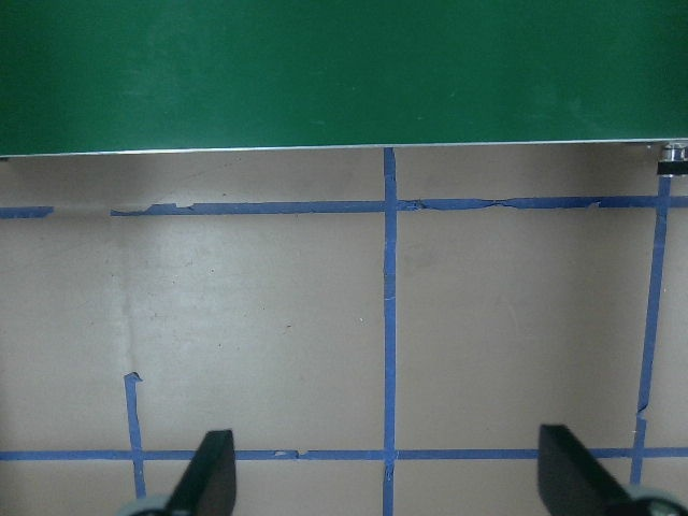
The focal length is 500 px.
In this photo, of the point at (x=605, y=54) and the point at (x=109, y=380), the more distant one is the point at (x=109, y=380).
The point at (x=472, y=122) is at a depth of 0.36 m.
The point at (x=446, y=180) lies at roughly 0.44 m from the camera.
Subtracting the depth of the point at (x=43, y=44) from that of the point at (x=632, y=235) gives 0.08 m.
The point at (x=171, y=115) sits 0.36 m from the camera.
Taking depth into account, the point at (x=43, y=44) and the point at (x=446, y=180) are 0.33 m apart.
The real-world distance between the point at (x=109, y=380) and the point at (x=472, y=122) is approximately 0.40 m.
